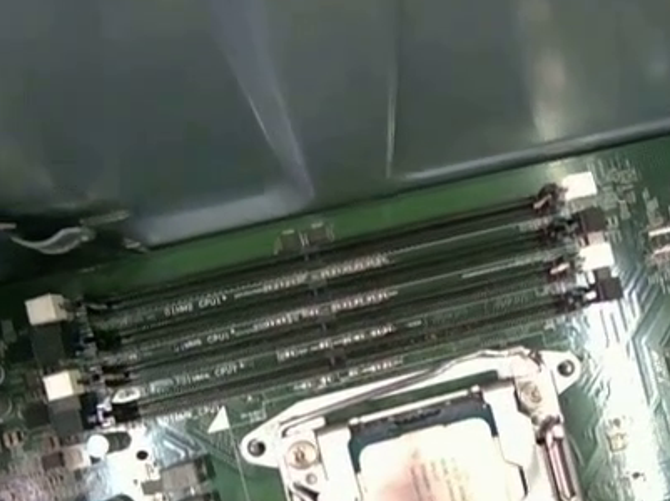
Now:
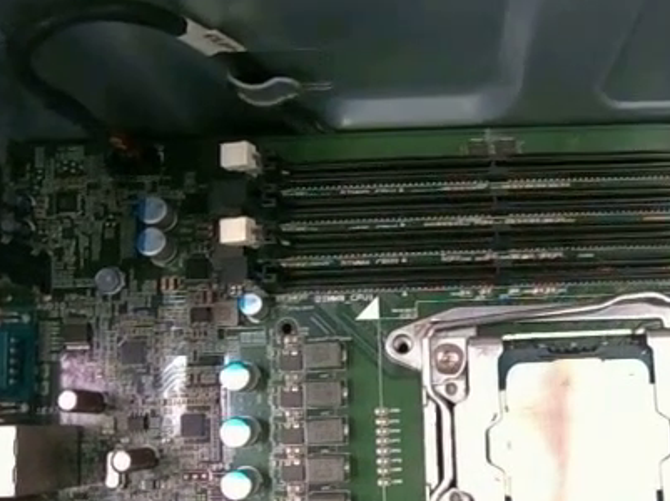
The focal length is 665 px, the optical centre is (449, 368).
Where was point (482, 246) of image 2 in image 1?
[313, 337]
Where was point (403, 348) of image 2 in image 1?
[259, 449]
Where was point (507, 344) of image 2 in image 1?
[354, 428]
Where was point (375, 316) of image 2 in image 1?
[225, 425]
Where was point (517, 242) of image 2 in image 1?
[345, 328]
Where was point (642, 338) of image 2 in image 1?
[479, 394]
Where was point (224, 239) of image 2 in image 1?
[52, 396]
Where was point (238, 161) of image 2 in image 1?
[45, 316]
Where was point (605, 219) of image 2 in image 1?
[426, 286]
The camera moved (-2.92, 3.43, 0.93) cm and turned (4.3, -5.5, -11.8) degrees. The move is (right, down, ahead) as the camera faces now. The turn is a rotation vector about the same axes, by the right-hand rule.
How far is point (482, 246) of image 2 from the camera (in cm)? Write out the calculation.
In image 1: (313, 337)
Lens distortion: small
Corrected for the turn = (313, 337) rotated by (-4.3, 5.5, 11.8) degrees = (382, 366)
Shift in y = 366 - 246 = 120 px
Pixels from centre = 366 - 368 = -2 px
Depth = (focal length * move down - pixels from centre * move ahead) / shift = (665 * 3.43 - (-2) * 0.93) / 120 = (2280.95 - (-1.86)) / 120 = 2282.81 / 120 = 19.0 cm
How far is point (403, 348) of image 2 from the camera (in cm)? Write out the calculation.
In image 1: (259, 449)
Lens distortion: small
Corrected for the turn = (259, 449) rotated by (-4.3, 5.5, 11.8) degrees = (307, 464)
Shift in y = 464 - 348 = 116 px
Pixels from centre = 464 - 368 = 96 px
Depth = (focal length * move down - pixels from centre * move ahead) / shift = (665 * 3.43 - 96 * 0.93) / 116 = (2280.95 - 89.28) / 116 = 2191.67 / 116 = 18.9 cm
